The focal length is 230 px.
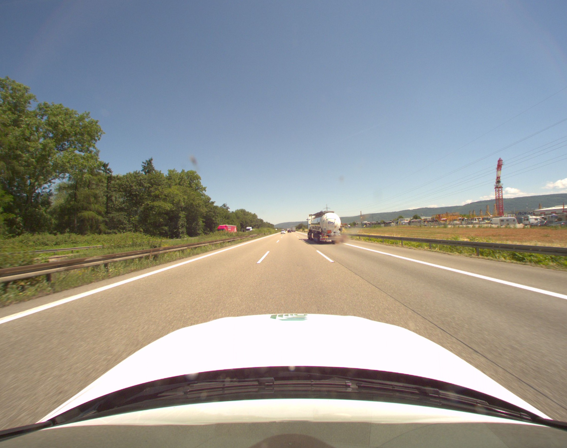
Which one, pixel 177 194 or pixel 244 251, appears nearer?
pixel 244 251

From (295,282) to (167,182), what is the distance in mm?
64199

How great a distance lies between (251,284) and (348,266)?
4405 millimetres

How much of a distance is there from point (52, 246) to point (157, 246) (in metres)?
31.5

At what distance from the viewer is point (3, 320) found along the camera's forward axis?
13.4 ft

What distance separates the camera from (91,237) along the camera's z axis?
38.4 metres

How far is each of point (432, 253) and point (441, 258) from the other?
6.50 ft

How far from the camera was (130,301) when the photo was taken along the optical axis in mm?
4989

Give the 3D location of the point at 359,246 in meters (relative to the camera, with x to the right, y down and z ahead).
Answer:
(6.67, 1.92, 19.84)

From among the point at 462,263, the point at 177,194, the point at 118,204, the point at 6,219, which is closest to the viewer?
the point at 462,263

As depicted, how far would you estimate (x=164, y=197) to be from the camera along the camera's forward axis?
54.6m

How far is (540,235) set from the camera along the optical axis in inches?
868

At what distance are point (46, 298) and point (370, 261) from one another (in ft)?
35.5

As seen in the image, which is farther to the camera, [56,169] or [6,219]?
[56,169]

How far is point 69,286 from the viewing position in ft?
21.1

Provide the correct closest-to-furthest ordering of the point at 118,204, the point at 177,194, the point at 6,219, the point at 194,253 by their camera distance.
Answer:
the point at 194,253 → the point at 6,219 → the point at 118,204 → the point at 177,194

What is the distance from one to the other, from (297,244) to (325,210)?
458 centimetres

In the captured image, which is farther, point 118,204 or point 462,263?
point 118,204

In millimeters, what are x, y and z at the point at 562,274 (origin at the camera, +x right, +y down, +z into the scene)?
(8648, 1548, 6958)

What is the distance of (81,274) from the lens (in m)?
6.93

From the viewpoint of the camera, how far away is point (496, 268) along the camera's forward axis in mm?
8067

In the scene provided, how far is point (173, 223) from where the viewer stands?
2422 inches

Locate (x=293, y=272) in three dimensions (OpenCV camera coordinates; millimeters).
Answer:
(339, 1717, 8072)
